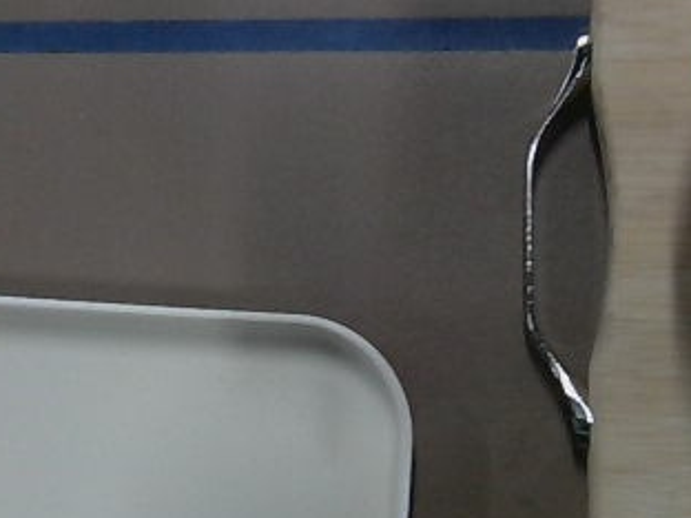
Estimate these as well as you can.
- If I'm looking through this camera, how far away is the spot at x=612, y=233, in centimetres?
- It's roughly 28.0 centimetres from the lens.
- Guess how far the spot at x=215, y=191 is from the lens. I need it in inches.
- That's 12.3 inches.
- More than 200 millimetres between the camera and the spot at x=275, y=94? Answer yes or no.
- yes
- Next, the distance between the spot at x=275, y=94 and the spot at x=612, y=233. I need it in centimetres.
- Estimated: 10.8 centimetres.
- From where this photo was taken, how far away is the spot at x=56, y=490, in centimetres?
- 30.9 centimetres.
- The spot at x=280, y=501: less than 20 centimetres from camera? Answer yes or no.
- no
